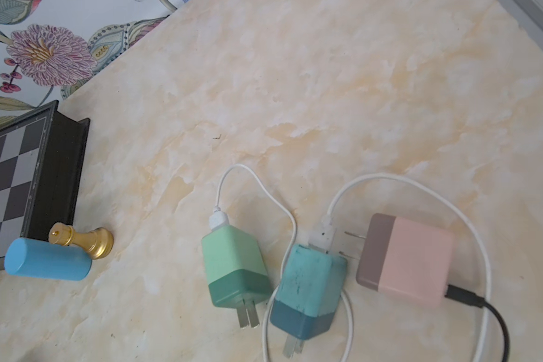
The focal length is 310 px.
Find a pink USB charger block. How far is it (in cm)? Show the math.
Position in the image: (409, 249)
Opposite edges: (396, 296), (418, 222)
Size in the image = √((418 − 396)² + (296 − 222)²) = 77 px
Real size ≈ 4.0 cm
Depth = focal length × real size ÷ size in the image = 310 × 4.0 ÷ 77 = 16.1 cm
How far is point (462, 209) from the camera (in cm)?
19.0
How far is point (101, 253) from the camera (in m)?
0.297
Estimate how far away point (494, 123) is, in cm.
19.6
